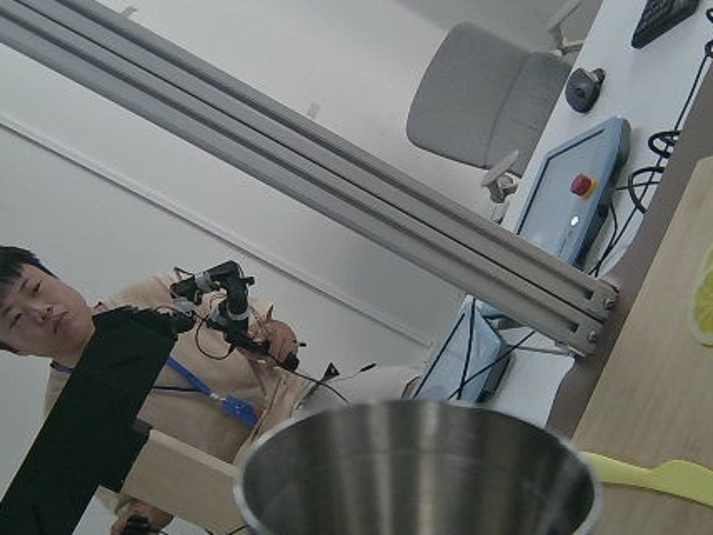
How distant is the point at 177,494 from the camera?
121.0cm

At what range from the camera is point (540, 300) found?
0.668 m

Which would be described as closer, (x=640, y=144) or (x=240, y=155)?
(x=240, y=155)

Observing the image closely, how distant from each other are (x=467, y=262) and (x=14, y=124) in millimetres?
2154

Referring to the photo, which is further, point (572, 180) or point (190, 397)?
point (190, 397)

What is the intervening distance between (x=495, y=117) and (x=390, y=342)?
840 mm

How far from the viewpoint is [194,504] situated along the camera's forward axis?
1.215m

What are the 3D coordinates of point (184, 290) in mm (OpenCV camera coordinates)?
(-288, 39, 1291)

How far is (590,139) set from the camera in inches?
45.43

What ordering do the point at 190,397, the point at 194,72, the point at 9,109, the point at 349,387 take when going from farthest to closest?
the point at 9,109
the point at 190,397
the point at 349,387
the point at 194,72

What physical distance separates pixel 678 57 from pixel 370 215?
662 mm

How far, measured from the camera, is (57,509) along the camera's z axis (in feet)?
3.846

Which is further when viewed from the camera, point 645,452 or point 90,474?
point 90,474

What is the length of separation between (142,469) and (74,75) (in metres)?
0.768

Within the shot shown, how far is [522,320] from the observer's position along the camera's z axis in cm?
67.0

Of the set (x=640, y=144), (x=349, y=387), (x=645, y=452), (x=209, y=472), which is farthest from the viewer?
(x=349, y=387)

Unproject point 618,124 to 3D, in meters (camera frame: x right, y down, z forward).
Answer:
(0.361, -0.197, 1.082)

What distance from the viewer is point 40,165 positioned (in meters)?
2.437

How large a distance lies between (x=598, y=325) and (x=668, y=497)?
0.220 meters

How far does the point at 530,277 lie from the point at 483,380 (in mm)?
448

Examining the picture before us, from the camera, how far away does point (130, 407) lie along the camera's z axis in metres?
1.196

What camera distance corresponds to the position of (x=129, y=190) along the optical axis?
2494mm

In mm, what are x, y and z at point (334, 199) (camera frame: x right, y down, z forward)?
(-19, -56, 641)
